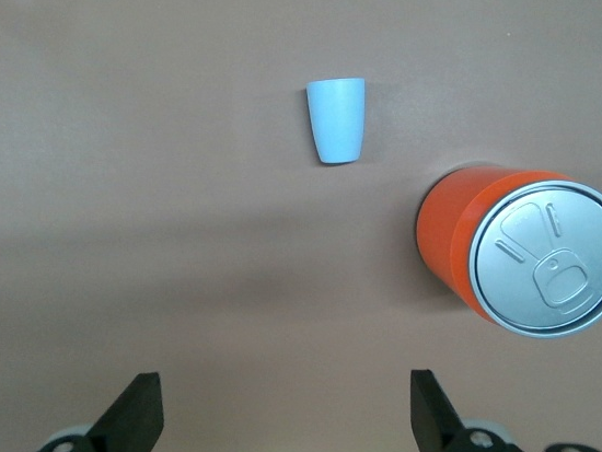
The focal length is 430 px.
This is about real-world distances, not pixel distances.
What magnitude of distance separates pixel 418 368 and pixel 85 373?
1.752 ft

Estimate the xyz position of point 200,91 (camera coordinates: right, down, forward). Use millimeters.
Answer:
(-143, -192, 607)

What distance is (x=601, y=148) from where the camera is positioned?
59.1cm

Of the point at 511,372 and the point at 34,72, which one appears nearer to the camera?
the point at 34,72

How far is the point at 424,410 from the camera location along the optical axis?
0.13 meters

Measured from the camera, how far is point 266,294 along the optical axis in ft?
2.15

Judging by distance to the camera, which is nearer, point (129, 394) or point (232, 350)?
point (129, 394)

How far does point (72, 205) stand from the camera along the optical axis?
0.65 metres

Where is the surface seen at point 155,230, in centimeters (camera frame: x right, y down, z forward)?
(-21.8, 0.6, 64.5)

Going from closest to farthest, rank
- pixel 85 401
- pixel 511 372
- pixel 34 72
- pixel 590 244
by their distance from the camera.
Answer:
pixel 590 244 → pixel 34 72 → pixel 511 372 → pixel 85 401

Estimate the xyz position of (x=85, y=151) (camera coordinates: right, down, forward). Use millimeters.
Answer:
(-316, -110, 630)

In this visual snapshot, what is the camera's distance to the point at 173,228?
2.111 feet

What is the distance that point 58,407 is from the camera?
705 millimetres

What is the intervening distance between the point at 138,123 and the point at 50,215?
19.7cm

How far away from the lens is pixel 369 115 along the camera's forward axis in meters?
0.60

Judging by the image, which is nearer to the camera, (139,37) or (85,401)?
(139,37)

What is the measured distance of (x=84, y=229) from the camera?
65.0 cm

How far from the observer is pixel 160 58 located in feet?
1.97

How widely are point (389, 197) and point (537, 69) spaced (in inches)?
10.77

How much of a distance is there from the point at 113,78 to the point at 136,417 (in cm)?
59.2

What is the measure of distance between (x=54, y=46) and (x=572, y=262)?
0.72 meters

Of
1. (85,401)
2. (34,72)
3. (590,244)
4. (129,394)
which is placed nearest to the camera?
(129,394)

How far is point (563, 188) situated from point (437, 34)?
0.29 metres
